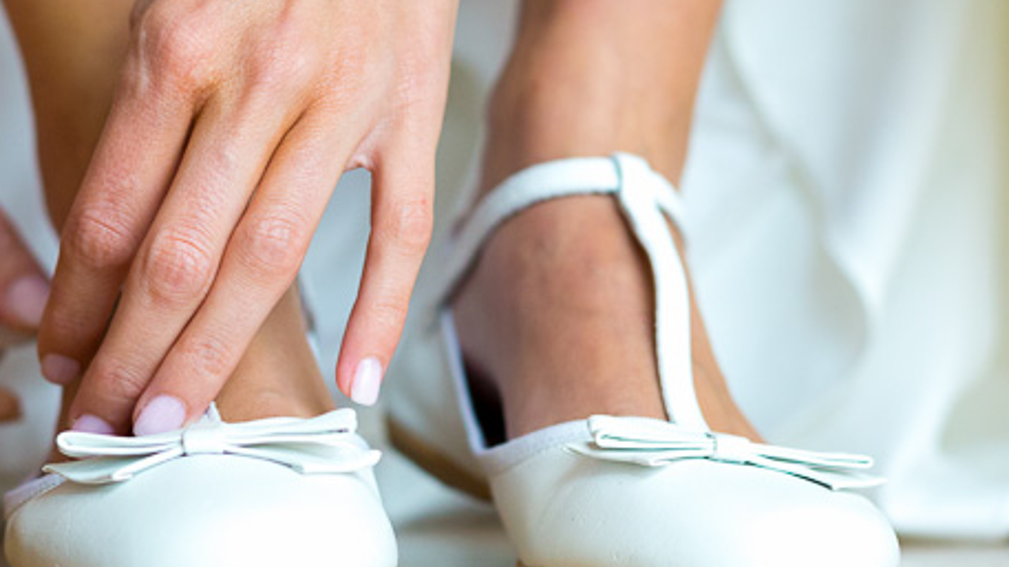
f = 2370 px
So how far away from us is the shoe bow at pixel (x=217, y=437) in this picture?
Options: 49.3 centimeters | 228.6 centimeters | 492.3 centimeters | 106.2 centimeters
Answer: 49.3 centimeters
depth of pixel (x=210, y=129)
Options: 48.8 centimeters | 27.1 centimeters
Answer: 48.8 centimeters
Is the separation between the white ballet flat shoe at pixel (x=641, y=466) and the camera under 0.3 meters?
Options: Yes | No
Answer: No
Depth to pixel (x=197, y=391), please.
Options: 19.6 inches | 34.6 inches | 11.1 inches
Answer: 19.6 inches
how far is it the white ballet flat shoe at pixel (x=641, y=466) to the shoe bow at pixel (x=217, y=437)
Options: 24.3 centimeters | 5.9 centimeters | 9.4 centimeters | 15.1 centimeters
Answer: 9.4 centimeters
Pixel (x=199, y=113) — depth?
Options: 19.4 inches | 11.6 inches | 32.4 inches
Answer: 19.4 inches
